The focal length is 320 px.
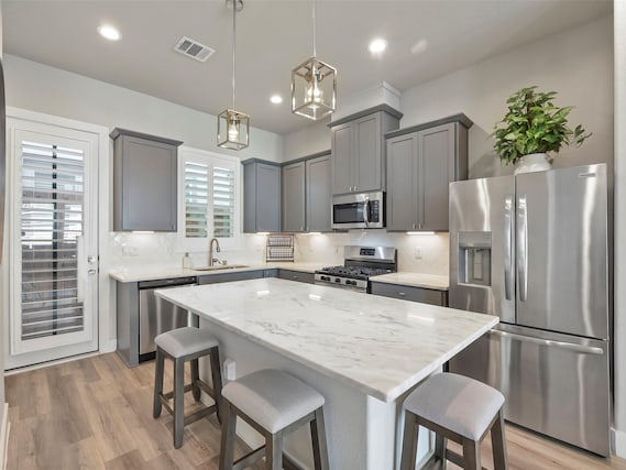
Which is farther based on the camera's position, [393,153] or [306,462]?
[393,153]

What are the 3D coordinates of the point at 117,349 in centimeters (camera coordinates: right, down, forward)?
(-222, 130, 357)

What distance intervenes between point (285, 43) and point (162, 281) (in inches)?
106

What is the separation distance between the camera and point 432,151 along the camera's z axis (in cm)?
326

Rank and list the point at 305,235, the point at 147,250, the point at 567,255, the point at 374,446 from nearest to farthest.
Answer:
the point at 374,446 → the point at 567,255 → the point at 147,250 → the point at 305,235

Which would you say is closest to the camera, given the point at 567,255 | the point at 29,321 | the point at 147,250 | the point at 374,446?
the point at 374,446

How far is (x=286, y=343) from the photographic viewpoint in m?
1.25

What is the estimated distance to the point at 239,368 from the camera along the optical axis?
2013 mm

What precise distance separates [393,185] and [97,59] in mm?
3276

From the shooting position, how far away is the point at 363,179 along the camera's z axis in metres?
3.80

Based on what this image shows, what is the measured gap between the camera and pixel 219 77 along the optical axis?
137 inches

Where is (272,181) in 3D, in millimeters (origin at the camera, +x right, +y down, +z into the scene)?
(-640, -844, 4980)

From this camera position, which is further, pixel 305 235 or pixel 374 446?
pixel 305 235

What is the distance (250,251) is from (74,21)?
3.30 meters

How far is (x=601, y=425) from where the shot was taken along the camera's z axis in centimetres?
202

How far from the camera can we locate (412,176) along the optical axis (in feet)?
11.2

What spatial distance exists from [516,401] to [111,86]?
4.93 meters

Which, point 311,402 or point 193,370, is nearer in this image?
point 311,402

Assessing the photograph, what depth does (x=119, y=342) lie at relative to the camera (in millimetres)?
3507

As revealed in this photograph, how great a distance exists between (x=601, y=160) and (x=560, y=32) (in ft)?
3.88

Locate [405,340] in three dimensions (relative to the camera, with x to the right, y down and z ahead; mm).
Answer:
(375, 429, 1305)

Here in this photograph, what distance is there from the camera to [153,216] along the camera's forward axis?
12.0 ft

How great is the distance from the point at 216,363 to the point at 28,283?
2.35m
